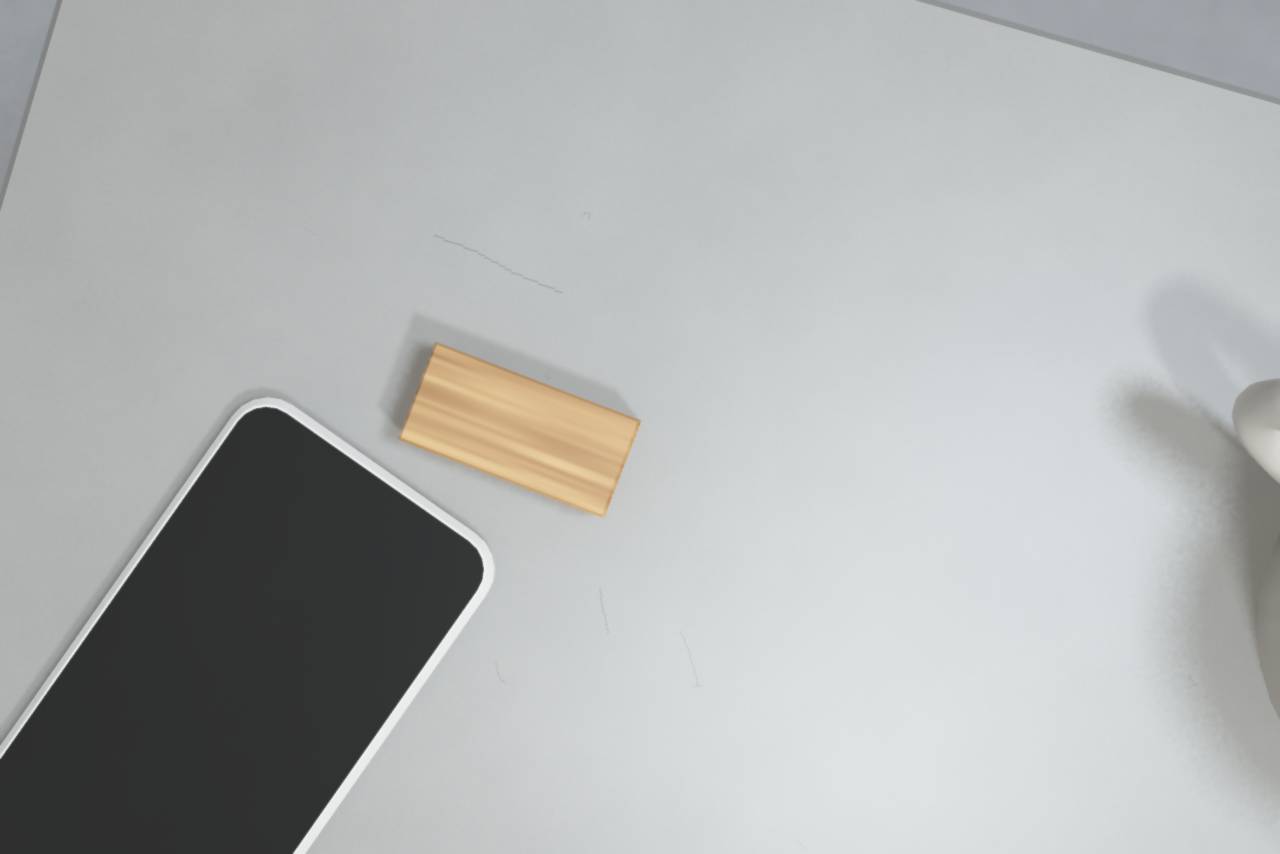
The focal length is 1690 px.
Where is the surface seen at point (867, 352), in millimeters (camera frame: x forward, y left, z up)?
(376, -51, 17)

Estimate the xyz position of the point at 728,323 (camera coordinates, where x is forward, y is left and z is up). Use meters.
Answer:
(0.377, -0.020, 0.023)

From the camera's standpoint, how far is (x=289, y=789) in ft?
1.203

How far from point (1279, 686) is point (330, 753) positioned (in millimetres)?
207

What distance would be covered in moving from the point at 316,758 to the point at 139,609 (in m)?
0.050

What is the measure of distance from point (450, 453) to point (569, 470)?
0.083ft

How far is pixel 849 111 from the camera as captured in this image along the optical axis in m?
0.377

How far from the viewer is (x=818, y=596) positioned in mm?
376

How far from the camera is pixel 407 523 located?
0.368 m

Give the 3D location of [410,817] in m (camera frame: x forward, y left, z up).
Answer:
(0.375, 0.051, -0.087)

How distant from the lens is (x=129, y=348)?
376mm

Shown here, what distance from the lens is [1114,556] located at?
0.376 metres

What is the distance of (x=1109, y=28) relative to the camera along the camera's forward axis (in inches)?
48.52

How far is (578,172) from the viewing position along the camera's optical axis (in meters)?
0.377

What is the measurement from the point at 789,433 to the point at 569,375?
0.051 m

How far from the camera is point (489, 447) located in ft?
1.167

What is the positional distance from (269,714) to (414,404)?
76mm

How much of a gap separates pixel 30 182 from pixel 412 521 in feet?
0.378
